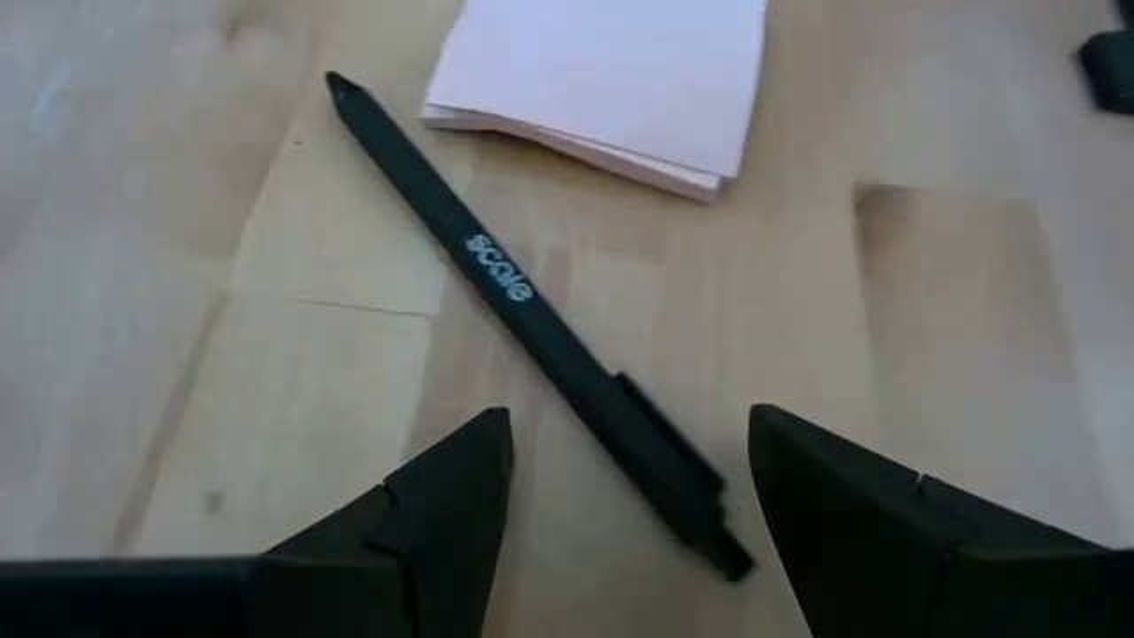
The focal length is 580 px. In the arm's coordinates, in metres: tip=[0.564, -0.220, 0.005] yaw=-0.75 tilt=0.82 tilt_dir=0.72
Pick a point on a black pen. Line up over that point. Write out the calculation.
Black pen: at (532, 319)
Where the gripper would land: (624, 426)
Offset right in the picture ≈ -0.019 m
Offset up in the picture ≈ 0.017 m
Picture right, in the arm's axes = (cos(yaw), sin(yaw)) = (cos(-0.75), sin(-0.75)) = (0.732, -0.682)
Picture up, in the arm's axes = (-sin(yaw), cos(yaw)) = (0.682, 0.732)
Move = offset right · picture right + offset up · picture up = -0.019 · (0.732, -0.682) + 0.017 · (0.682, 0.732) = (-0.002, 0.025) m
Goal = tip + move = (0.564, -0.220) + (-0.002, 0.025) = (0.562, -0.195) m
Length of the move = √((-0.002)² + 0.025²) = 0.025 m
Lined up before the move (within 0.02 m)? 0.025 ≥ 0.02, so no
